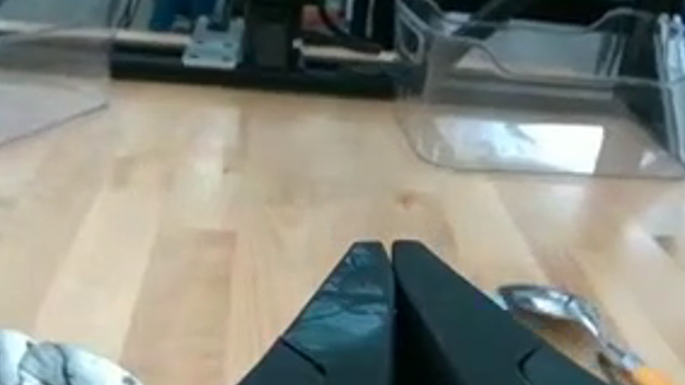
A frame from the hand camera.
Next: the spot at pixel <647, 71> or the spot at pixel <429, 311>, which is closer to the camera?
The spot at pixel <429, 311>.

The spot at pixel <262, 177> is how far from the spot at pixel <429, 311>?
49 centimetres.

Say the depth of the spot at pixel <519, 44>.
75 centimetres.

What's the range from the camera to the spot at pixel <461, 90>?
63 centimetres.

